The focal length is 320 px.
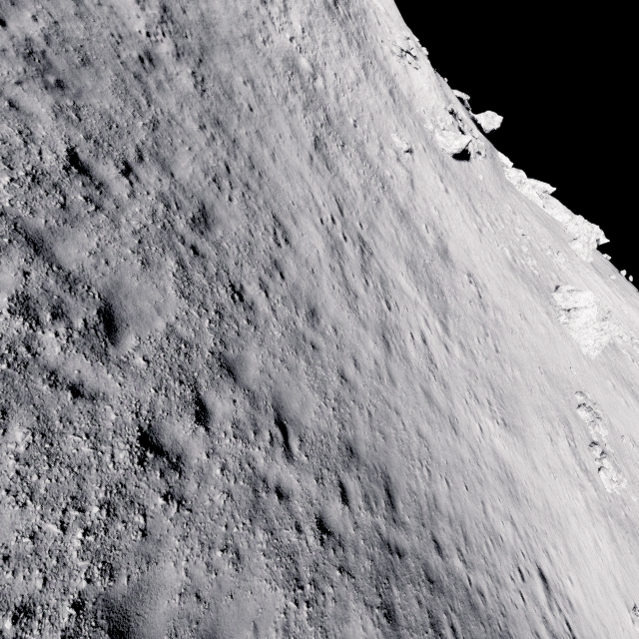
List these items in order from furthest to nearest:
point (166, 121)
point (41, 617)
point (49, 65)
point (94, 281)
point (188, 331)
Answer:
point (166, 121), point (49, 65), point (188, 331), point (94, 281), point (41, 617)

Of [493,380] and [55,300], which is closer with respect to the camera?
[55,300]

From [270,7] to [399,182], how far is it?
12.7 meters

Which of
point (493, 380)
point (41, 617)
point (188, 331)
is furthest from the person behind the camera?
point (493, 380)

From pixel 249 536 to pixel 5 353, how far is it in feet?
15.7

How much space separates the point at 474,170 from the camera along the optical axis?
3594 cm

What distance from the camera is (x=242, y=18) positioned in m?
15.9

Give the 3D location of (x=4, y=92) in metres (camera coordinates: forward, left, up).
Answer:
(6.13, 6.05, 4.36)

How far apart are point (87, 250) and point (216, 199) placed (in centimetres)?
423

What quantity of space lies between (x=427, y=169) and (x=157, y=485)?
29775 mm

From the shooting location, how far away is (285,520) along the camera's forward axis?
6344 millimetres

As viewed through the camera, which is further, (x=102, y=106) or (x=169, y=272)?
(x=102, y=106)

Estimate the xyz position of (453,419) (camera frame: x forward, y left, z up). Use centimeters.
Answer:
(1378, -579, -433)

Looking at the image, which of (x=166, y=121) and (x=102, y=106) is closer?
(x=102, y=106)

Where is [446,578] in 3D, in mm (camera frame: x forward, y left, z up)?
(9125, -3636, -7400)

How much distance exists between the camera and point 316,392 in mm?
8688

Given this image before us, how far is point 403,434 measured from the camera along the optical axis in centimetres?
1087

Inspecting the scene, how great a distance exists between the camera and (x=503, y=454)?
15.3 metres

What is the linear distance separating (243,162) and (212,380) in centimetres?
828

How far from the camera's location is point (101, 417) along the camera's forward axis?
4.93 meters

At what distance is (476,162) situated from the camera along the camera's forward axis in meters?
37.4

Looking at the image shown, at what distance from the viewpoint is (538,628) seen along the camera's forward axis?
1118 centimetres

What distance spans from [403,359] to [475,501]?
5.88m
